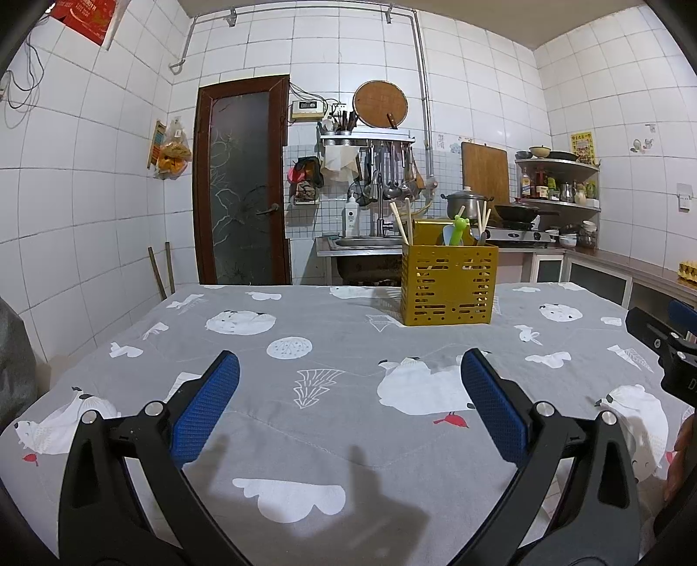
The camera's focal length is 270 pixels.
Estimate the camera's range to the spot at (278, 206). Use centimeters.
159.4 centimeters
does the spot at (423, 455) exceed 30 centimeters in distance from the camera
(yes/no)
No
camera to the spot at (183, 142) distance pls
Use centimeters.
132.4 centimeters
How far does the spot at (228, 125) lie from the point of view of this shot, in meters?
1.434 meters
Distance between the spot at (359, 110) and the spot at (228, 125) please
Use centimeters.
85.9 centimeters
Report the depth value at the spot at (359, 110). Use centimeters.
148.5 centimeters
